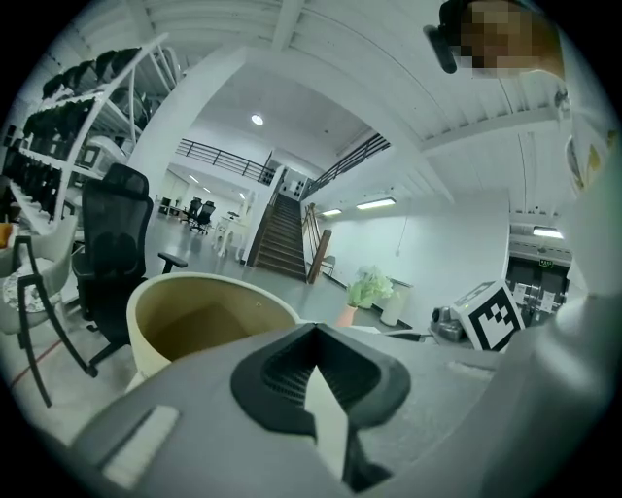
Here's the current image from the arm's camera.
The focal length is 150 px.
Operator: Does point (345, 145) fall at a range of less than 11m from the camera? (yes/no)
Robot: yes
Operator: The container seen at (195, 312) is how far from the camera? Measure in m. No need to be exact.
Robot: about 0.17m
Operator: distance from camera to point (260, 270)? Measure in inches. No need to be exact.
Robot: about 109in
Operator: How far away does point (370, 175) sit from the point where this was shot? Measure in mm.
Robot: about 2455mm
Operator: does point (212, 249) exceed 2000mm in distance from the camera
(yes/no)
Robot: yes
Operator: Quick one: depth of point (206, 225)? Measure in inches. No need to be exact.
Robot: about 164in
